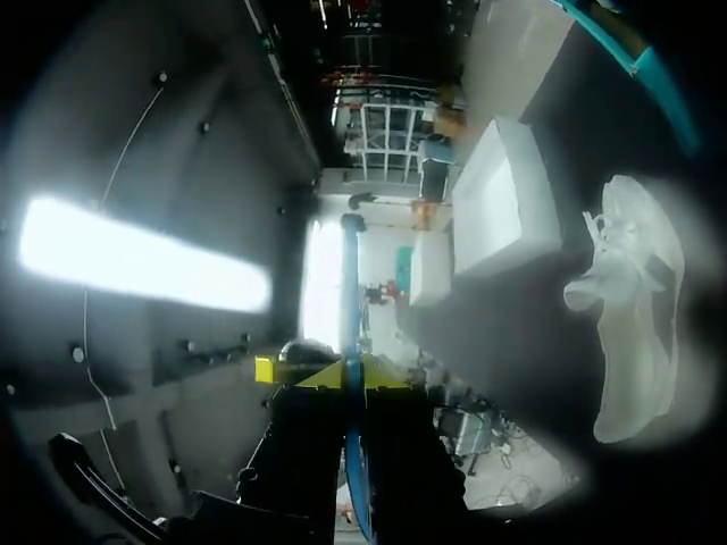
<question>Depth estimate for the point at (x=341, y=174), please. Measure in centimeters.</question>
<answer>Roughly 501.3 cm from the viewpoint.</answer>
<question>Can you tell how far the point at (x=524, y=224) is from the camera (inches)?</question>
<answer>Roughly 12.5 in.</answer>
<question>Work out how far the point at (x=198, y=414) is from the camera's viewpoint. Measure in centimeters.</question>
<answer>Roughly 219.4 cm from the viewpoint.</answer>
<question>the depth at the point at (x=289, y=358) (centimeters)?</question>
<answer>28.0 cm.</answer>
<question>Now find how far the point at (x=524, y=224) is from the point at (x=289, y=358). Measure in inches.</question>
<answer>About 16.0 in.</answer>
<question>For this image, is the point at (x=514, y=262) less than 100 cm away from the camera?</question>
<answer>Yes</answer>
